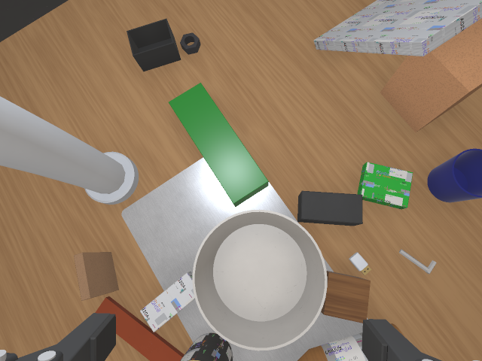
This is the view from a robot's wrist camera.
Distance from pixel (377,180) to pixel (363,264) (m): 0.133 metres
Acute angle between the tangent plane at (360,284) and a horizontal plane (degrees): 0°
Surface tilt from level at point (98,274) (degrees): 90°
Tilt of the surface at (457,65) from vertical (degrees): 90°
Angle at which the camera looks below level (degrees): 76°
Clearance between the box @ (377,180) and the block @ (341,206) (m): 0.006 metres
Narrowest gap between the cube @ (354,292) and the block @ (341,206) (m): 0.071 metres
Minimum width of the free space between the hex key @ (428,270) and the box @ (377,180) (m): 0.063 metres
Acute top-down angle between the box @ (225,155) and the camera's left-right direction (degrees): 57°
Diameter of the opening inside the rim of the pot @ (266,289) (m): 0.163 metres
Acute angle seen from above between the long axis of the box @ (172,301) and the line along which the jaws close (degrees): 40°
